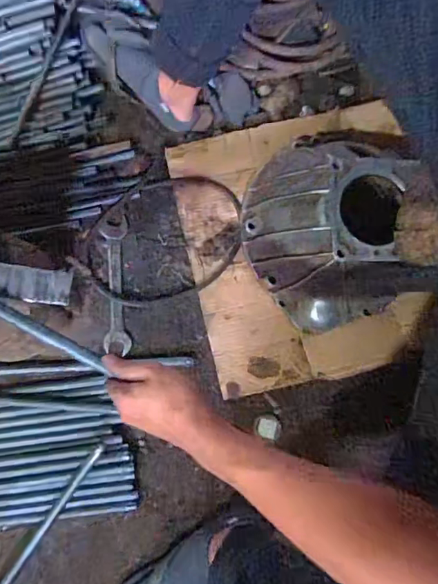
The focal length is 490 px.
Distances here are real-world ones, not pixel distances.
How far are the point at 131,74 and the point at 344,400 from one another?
2.178 ft

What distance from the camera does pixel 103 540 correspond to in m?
0.798

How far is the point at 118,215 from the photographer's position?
2.734 feet

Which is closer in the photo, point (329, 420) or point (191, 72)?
point (191, 72)

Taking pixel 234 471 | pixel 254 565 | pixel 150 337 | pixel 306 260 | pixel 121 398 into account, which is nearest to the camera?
pixel 234 471

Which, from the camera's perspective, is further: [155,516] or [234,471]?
[155,516]

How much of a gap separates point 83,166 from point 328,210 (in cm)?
40.8

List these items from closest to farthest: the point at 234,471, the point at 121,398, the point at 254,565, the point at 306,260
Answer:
the point at 234,471, the point at 121,398, the point at 254,565, the point at 306,260

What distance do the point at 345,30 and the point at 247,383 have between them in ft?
2.079

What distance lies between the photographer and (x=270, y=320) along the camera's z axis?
2.810 ft

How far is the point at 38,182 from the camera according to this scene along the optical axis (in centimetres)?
79.0

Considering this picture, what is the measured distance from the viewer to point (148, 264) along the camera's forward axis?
842 millimetres

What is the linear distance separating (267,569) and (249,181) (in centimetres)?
57.1

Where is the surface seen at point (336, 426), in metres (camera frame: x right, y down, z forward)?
(0.182, 0.208, 0.834)

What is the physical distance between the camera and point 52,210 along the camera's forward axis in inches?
31.66

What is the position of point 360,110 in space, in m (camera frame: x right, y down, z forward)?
(0.241, -0.316, 0.854)

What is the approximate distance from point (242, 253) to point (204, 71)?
310mm

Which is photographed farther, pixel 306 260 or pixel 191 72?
pixel 306 260

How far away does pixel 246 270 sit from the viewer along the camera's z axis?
33.78 inches

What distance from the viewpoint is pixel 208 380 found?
840 millimetres

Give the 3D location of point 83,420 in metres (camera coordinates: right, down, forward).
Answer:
(-0.219, 0.202, 0.789)

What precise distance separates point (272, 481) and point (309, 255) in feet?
1.376

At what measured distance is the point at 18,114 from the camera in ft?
2.532
